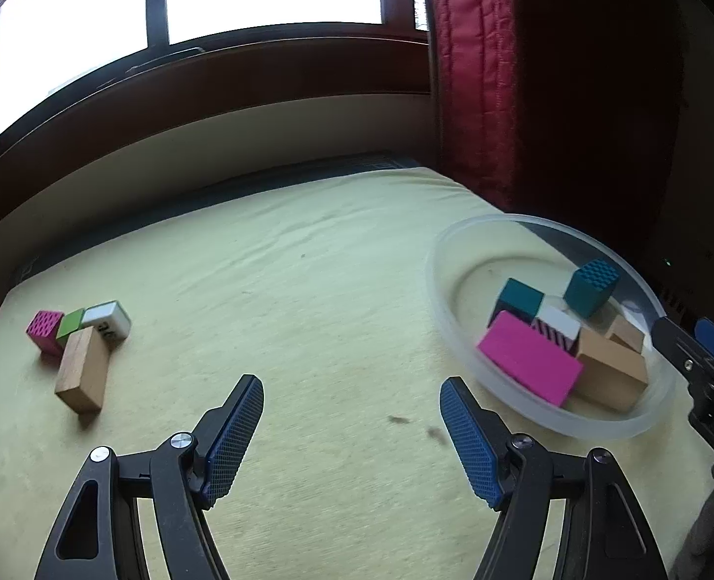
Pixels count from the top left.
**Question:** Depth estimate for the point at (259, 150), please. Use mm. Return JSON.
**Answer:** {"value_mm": 448}

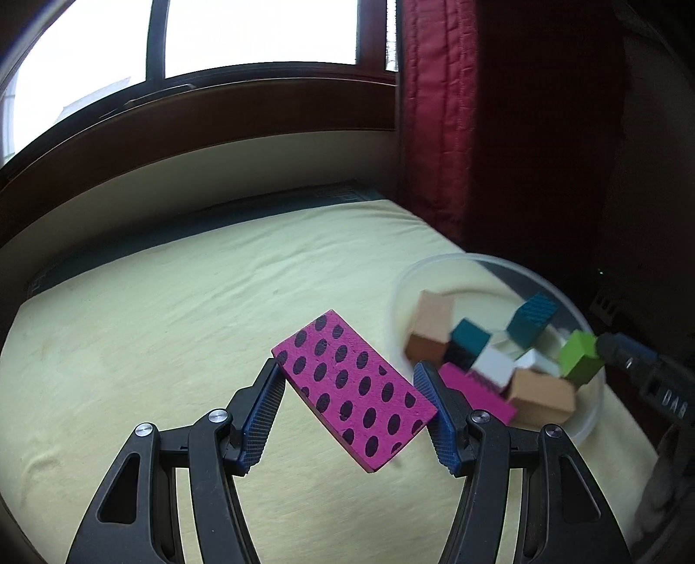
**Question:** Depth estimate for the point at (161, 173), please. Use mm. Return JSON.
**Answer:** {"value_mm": 344}

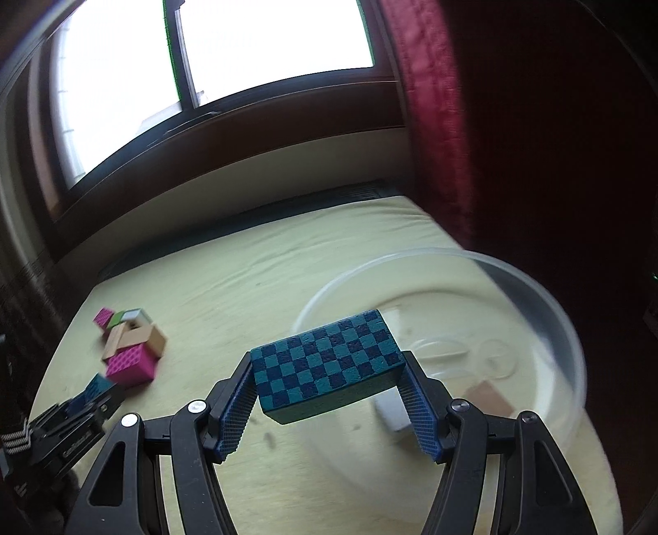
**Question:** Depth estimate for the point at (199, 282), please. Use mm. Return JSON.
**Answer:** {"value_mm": 330}

